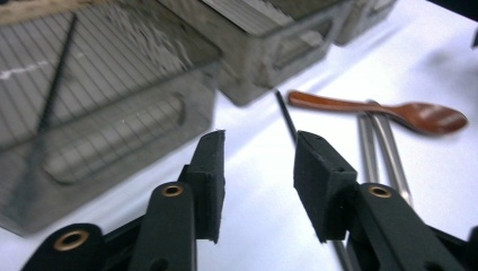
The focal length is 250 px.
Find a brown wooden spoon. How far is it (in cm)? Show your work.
Location: (432, 119)
Opposite edges: (289, 101), (466, 123)
Size in the image = √((466 − 289)² + (123 − 101)²) = 178 px
True size ≈ 17.7 cm
Depth = focal length × true size ÷ size in the image = 250 × 17.7 ÷ 178 = 24.9 cm
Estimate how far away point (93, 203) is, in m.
0.17
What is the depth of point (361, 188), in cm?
7.1
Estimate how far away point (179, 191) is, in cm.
6.9
